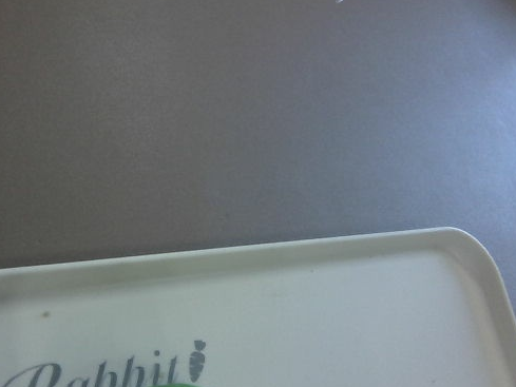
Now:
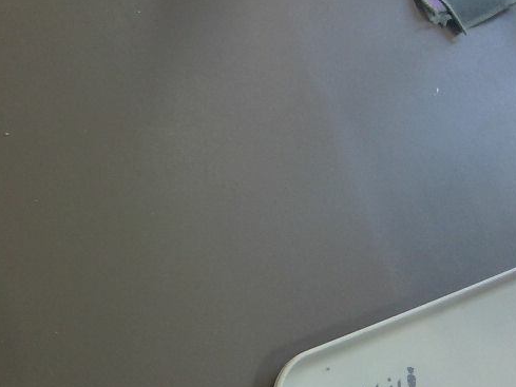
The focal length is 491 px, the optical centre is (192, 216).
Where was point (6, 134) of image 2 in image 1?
out of view
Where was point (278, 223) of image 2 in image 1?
[33, 78]
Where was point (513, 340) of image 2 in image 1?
[381, 334]
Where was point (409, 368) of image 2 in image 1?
[199, 342]
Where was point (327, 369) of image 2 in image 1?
[44, 315]
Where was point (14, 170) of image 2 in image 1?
out of view
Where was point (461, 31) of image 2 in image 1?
out of view
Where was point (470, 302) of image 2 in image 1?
[325, 266]
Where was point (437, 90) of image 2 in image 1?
out of view
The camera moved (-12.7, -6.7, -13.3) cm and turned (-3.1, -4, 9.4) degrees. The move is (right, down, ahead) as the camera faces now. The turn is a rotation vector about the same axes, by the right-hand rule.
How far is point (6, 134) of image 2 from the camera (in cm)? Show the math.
Match in image 1: out of view, so can't triangulate
Depth by eye ≈ 31.8 cm
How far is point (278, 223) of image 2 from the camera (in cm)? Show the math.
Match in image 1: (33, 78)
Lens distortion: small
With the camera's turn undone = (33, 78) rotated by (3.1, 4, -9.4) degrees = (46, 77)
Shift in x = 46 − 278 = -232 px
Pixels from centre = 46 − 192 = -146 px
Depth = (focal length × move right − pixels from centre × move ahead) / shift = (491 × (-12.7) − (-146) × (-13.3)) / (-232) = (-6235.7 − 1941.8) / (-232) = -8177.5 / (-232) = 35.2 cm
